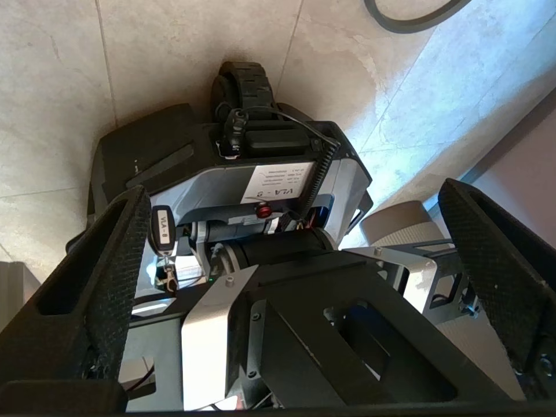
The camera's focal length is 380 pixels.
**Question:** is pixel (336, 64) further away than 40 centimeters from cam
**Answer:** Yes.

**Question:** Depth reading at pixel (221, 330) (centimetres)?
**Answer:** 39.6

**Question:** which is nearer, pixel (262, 347) or pixel (259, 98)
**Answer:** pixel (262, 347)

**Question:** Any idea how far pixel (262, 347) is from pixel (336, 64) (centimetres)?
**Answer:** 52.7

